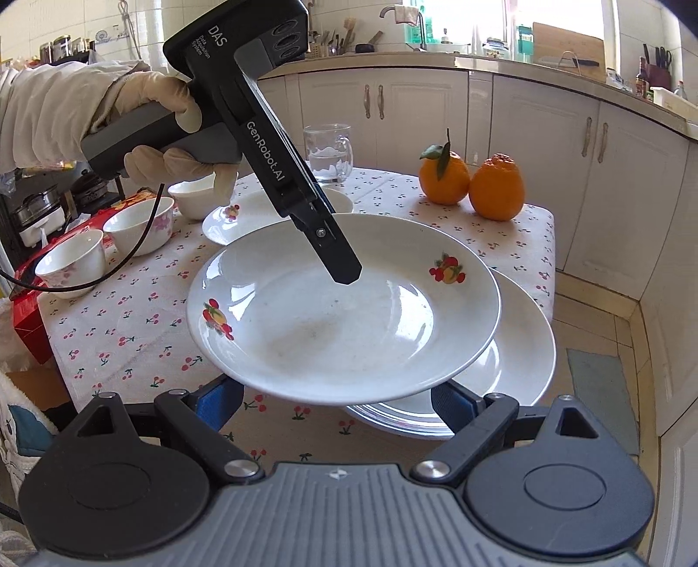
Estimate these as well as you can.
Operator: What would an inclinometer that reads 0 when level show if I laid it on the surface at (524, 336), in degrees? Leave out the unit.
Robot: 42
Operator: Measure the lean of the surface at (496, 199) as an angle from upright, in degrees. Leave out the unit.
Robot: 1
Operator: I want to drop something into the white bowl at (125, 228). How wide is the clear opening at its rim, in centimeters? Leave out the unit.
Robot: 10.3
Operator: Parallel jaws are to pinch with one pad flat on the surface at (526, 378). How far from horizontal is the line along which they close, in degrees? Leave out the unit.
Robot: 43
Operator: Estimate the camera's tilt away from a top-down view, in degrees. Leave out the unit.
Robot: 54
